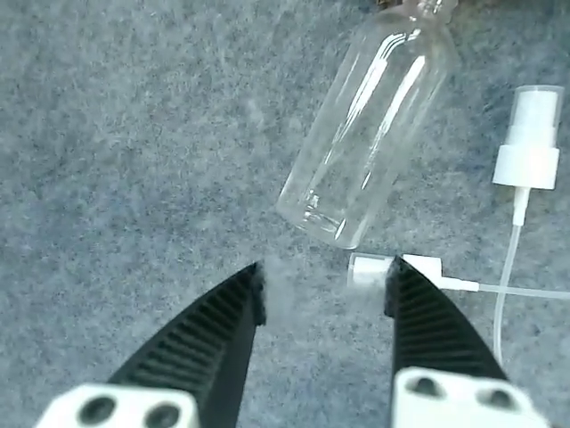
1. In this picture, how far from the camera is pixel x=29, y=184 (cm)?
22.8
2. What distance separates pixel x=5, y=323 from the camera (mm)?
252
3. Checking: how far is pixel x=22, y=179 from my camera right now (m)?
0.228
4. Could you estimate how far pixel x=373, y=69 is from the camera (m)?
0.182
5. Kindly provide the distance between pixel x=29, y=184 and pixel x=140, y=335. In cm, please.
10.6
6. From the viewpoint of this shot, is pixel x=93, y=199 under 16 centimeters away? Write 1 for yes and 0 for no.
0
